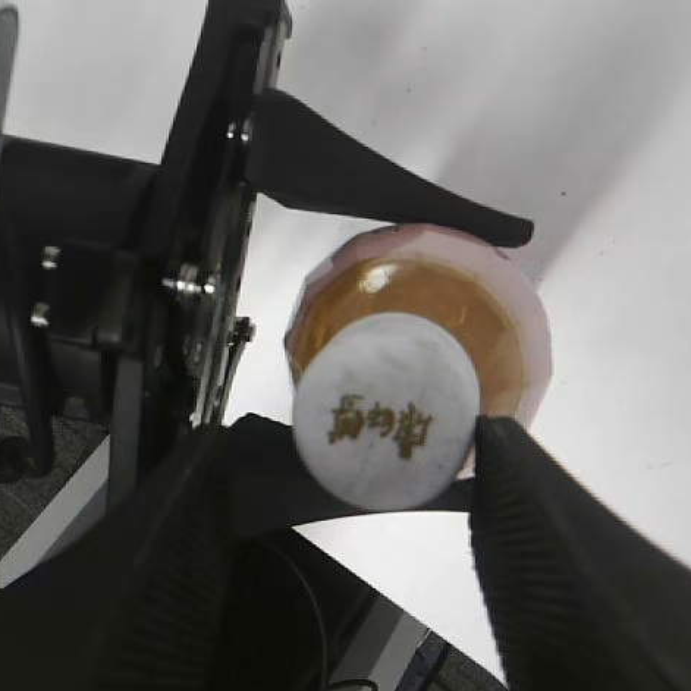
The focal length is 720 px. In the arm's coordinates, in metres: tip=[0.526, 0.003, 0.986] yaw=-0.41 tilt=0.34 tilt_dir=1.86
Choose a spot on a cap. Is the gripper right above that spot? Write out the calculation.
Cap: pixel (386, 408)
Going straight down, the gripper lands at: (352, 476)
Gap right in the picture ≈ 0.007 m
Gap up in the picture ≈ 0.014 m
Picture right, in the arm's axes = (cos(yaw), sin(yaw)) = (cos(-0.41), sin(-0.41)) = (0.917, -0.399)
Picture up, in the arm's axes = (-sin(yaw), cos(yaw)) = (0.399, 0.917)
Move = gap right × picture right + gap up × picture up = 0.007 × (0.917, -0.399) + 0.014 × (0.399, 0.917) = (0.012, 0.010) m
Goal = tip + move = (0.526, 0.003) + (0.012, 0.010) = (0.538, 0.013) m
Distance to move = √(0.012² + 0.010²) = 0.016 m
Lined up (within 0.02 m)? 0.016 < 0.02, so yes
